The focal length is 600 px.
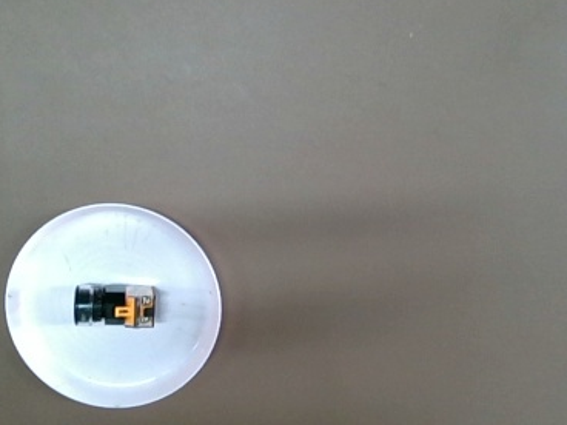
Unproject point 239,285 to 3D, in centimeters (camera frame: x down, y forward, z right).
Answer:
(6.7, 53.6, -4.0)

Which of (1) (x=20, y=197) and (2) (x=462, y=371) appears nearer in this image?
(1) (x=20, y=197)

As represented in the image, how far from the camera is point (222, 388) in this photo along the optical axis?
1.794 ft

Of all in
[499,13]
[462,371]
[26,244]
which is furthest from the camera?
[462,371]

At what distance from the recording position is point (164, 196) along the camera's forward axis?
20.41 inches

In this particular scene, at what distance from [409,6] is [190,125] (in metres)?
0.21

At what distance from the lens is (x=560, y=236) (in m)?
0.56

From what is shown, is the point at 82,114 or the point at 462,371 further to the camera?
the point at 462,371

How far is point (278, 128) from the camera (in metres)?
0.52

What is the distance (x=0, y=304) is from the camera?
0.52m

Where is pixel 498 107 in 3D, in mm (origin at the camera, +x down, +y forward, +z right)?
(-93, 541, 190)

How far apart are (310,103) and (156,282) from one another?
20.7 centimetres

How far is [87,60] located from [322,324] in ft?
1.01

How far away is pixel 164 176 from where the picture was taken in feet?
1.69

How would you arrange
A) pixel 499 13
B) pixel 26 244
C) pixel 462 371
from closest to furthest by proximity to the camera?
pixel 26 244, pixel 499 13, pixel 462 371

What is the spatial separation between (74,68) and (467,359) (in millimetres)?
443

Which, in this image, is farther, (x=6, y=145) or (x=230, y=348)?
(x=230, y=348)

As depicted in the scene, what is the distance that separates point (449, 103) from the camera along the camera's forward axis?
536mm

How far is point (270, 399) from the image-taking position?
1.815 feet

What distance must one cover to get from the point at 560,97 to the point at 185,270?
367 mm

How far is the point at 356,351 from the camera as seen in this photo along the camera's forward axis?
556mm

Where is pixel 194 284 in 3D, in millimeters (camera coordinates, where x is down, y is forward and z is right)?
(64, 526, -79)

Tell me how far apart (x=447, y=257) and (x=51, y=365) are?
0.37 m
